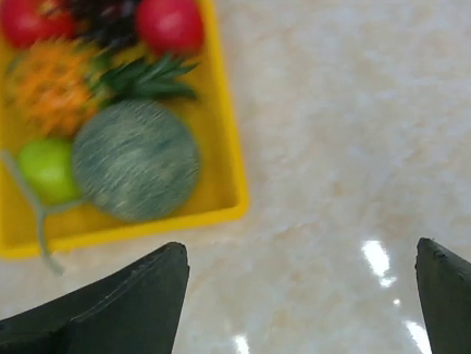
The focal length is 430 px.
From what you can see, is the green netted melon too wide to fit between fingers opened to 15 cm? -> No.
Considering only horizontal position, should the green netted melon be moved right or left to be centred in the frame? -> Right.
